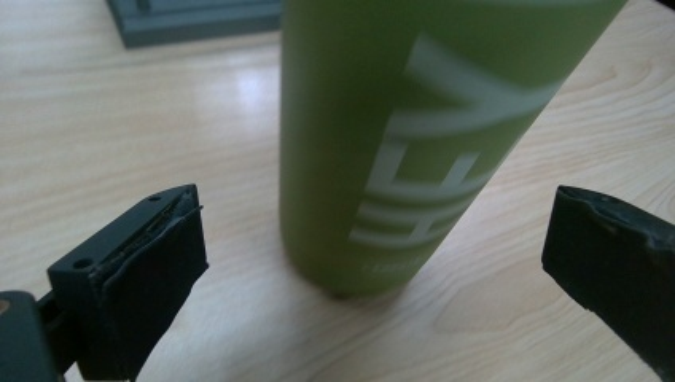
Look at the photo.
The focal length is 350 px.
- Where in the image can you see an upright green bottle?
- [398, 144]
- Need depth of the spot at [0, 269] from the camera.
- 143 millimeters
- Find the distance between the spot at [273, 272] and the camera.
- 156 millimeters
